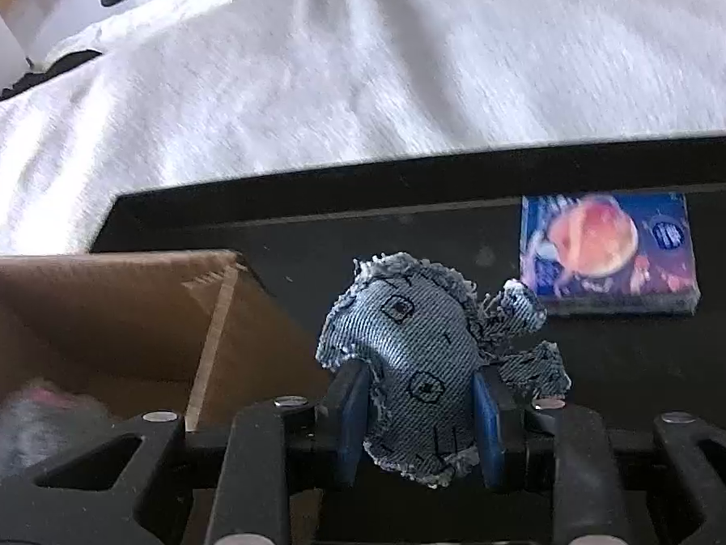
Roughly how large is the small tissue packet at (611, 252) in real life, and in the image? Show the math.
Real span ~ 6.9 cm
Opposite edges: (520, 254), (693, 252)
Span in pixels = sqrt((693 - 520)**2 + (254 - 252)**2) = 173 px
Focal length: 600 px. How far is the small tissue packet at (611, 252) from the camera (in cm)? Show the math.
Depth = focal length * real span / span in pixels = 600 * 6.9 / 173 = 23.9 cm
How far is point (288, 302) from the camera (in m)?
0.278
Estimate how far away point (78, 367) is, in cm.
25.1
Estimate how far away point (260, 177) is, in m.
0.291
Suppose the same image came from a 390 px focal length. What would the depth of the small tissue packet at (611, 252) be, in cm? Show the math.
Depth = focal length * real span / span in pixels = 390 * 6.9 / 173 = 15.6 cm
